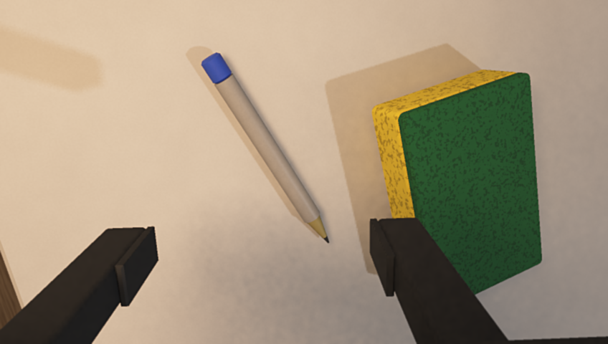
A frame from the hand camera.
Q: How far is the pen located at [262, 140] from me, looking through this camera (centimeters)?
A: 19.5 cm
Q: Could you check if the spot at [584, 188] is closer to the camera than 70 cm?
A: yes
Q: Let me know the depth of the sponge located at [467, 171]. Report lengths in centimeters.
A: 20.8 cm
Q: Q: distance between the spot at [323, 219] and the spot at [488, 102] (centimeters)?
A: 9.4 cm
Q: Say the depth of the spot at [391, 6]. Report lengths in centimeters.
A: 20.8 cm
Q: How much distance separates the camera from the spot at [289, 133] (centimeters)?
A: 20.8 cm
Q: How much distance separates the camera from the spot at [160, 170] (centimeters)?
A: 19.3 cm
